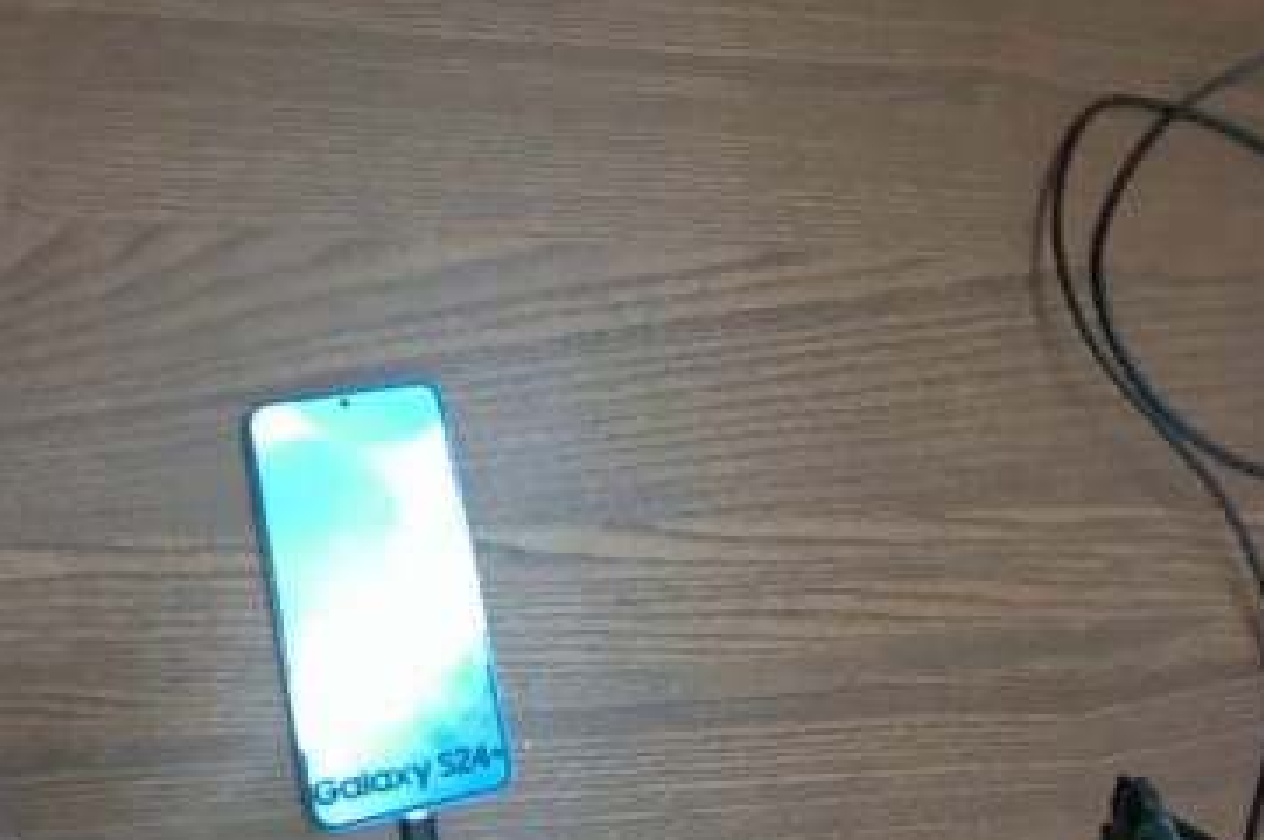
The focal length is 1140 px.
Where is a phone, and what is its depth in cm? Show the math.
Location: (355, 470)
Opposite edges: (338, 394), (414, 811)
Size in the image = sqrt((414 - 338)^2 + (811 - 394)^2) = 424 px
True size: about 15.6 cm
Depth = focal length * true size / size in the image = 1140 * 15.6 / 424 = 41.9 cm
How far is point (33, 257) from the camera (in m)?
0.422
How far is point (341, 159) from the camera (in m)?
0.463
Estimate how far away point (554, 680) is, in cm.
44.2
